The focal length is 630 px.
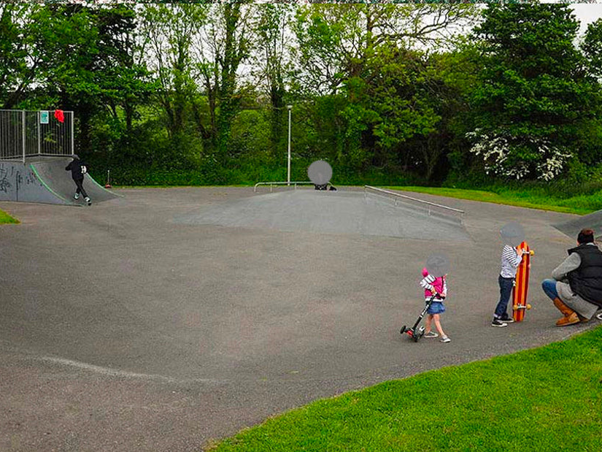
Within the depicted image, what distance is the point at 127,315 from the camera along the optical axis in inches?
410

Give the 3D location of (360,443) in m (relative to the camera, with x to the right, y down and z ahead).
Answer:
(0.52, 1.93, 5.57)

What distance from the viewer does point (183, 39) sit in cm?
4028

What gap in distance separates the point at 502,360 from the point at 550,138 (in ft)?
108

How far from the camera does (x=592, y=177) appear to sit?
116ft

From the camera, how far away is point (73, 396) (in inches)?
264

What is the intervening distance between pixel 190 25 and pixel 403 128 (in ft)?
49.8

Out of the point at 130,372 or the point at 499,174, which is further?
the point at 499,174

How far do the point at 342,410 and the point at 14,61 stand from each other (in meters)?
31.9

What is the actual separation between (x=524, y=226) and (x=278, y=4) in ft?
88.4

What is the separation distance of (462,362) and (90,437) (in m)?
4.42

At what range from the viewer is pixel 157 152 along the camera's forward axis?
130 feet

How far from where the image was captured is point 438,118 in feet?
134

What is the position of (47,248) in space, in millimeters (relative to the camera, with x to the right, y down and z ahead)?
(-6252, 559, 15709)

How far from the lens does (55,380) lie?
7189mm

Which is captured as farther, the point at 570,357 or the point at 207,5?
the point at 207,5

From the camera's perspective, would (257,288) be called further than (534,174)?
No

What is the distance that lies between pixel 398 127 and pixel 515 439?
122 feet

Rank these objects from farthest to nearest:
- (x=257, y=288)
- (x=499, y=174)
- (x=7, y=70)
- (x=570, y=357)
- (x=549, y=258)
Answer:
1. (x=499, y=174)
2. (x=7, y=70)
3. (x=549, y=258)
4. (x=257, y=288)
5. (x=570, y=357)

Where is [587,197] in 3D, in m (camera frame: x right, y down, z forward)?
(14.05, -1.40, 30.59)

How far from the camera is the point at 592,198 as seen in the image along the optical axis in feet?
97.6

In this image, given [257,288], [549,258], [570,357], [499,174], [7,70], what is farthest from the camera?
[499,174]

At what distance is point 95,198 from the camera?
85.9 ft
